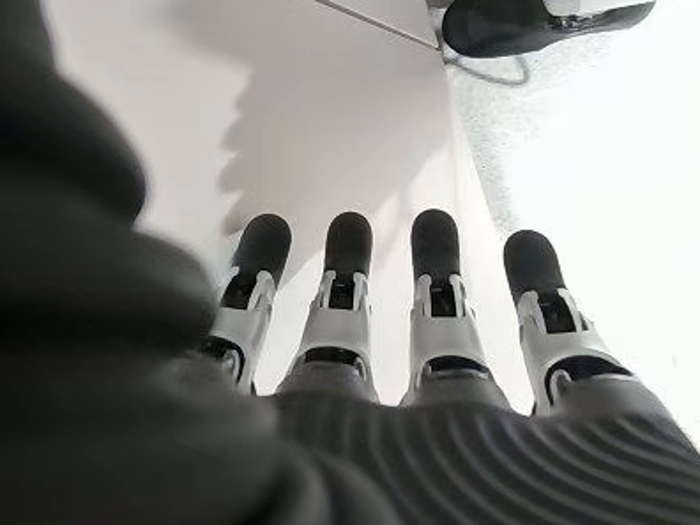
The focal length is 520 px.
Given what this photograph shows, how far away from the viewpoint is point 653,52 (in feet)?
1.53

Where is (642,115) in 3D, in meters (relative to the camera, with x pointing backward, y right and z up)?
(-0.485, 0.273, 0.138)

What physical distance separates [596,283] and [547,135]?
162 mm

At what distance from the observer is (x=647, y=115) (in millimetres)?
484

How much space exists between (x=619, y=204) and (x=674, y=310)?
0.398 feet

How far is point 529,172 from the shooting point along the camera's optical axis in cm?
53.2

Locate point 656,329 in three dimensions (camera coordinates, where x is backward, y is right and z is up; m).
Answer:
(-0.536, 0.313, -0.068)

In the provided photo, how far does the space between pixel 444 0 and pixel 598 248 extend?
0.29 metres

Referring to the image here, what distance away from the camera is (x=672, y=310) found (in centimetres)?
52.6

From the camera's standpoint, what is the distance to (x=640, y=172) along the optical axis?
50.0cm

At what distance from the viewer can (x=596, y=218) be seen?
52.5cm

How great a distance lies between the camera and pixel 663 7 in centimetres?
45.3

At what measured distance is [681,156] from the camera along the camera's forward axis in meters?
0.48

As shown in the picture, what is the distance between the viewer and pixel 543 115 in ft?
1.68

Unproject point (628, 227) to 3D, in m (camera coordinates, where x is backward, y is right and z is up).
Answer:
(-0.518, 0.276, 0.035)
